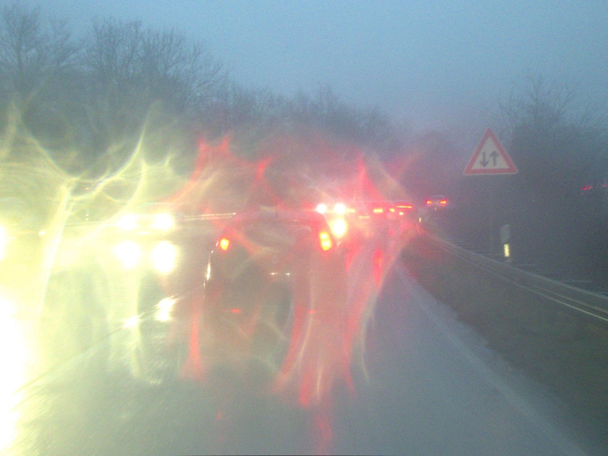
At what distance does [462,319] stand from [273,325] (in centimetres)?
705

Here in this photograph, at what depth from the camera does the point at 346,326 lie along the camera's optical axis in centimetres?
1370

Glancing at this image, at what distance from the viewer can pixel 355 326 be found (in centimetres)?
1375

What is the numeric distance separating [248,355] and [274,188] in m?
1.77

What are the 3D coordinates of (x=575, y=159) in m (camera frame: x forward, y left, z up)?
(19.95, -4.14, 1.04)

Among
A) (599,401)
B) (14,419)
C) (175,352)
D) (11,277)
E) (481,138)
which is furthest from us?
(11,277)

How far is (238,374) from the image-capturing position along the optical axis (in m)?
13.7

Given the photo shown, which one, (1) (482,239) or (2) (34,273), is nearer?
(1) (482,239)

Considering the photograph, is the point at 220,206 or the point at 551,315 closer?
the point at 220,206

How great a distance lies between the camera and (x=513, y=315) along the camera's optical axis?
56.9 feet

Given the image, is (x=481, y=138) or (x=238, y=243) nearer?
(x=238, y=243)

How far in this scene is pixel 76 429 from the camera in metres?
8.50

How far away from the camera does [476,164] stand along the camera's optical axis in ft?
66.2

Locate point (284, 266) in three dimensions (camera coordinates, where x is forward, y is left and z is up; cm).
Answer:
(1380, 21, -41)

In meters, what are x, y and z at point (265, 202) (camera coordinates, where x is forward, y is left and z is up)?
(13.97, 0.41, 0.27)

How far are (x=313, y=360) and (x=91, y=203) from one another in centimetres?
3939

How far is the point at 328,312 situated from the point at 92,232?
3903cm

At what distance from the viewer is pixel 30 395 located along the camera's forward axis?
9.52 m

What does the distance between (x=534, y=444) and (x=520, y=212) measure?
4144 mm

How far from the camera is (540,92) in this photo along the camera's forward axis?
19.8m

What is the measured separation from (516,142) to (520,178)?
55 centimetres

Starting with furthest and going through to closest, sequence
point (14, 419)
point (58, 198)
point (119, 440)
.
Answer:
point (58, 198) > point (14, 419) > point (119, 440)

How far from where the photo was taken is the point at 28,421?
29.2ft
